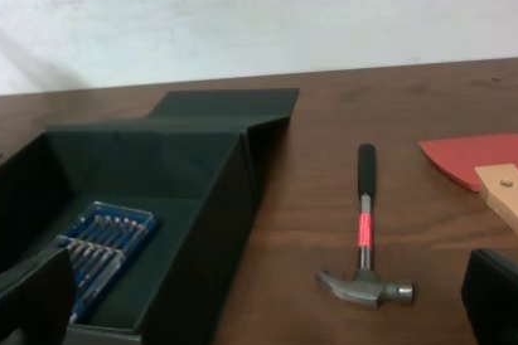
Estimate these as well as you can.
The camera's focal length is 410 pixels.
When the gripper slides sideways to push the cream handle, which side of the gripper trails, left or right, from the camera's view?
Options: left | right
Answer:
left
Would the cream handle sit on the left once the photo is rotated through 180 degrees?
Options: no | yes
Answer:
yes
